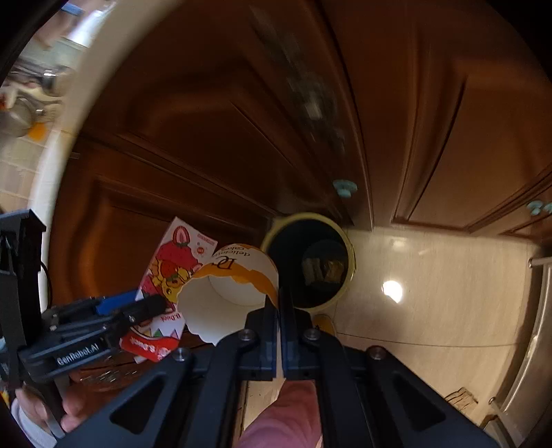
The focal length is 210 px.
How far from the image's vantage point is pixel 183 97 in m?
0.130

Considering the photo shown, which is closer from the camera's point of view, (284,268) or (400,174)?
(400,174)

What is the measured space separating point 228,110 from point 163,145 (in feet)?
0.444

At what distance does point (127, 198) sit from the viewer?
303 millimetres

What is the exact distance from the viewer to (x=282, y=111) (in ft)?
0.459

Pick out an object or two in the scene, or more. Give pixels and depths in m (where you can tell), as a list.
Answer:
- pale tiled floor (431, 293): 0.512 m
- round yellow-rimmed bin (348, 248)
- dark wooden cupboard doors (214, 131): 0.187 m

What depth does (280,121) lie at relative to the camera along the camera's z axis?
153mm

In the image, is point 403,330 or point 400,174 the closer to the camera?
point 400,174

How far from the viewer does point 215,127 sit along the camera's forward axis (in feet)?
0.584

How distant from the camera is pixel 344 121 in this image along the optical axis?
135 mm

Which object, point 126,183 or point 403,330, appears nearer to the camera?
point 126,183

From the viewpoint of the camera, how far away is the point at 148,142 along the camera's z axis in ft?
0.722

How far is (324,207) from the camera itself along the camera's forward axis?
1.324ft

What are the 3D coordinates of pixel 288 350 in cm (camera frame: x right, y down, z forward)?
(0.5, 4.4, 7.3)

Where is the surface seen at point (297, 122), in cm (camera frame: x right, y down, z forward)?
(1.7, -9.1, 15.1)

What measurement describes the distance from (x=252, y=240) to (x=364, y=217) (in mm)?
391

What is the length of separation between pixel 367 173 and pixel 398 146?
64 millimetres

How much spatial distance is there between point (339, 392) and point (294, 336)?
0.111 feet
